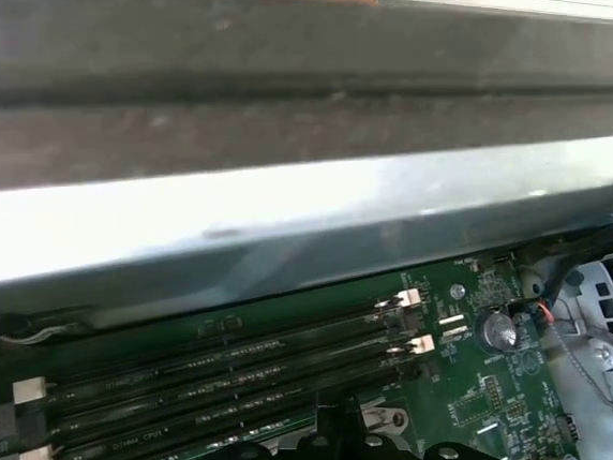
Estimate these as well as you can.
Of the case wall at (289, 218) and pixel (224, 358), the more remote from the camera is pixel (224, 358).
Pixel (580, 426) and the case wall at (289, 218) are 27.8 cm apart.
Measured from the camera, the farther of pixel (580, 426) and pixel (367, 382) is pixel (580, 426).
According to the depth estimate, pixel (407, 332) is 19.3 cm from the camera.
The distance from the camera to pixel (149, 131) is 2.7 cm.
